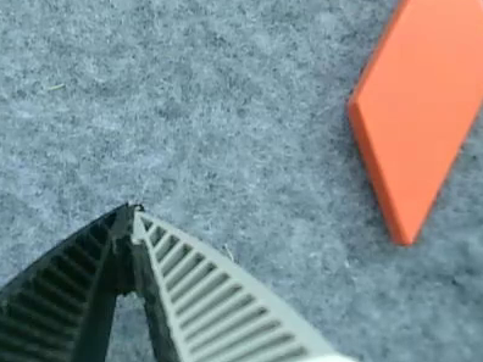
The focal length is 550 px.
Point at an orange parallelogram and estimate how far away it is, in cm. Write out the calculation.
Position in the image: (429, 81)
Edge pixels: (372, 57), (479, 110)
Apparent span = √((479 − 372)² + (110 − 57)²) = 119 px
True span ≈ 2.6 cm
Depth = focal length × true span ÷ apparent span = 550 × 2.6 ÷ 119 = 12.0 cm
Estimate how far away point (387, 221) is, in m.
0.125
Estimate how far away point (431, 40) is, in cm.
12.5
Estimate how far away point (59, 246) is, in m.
0.113
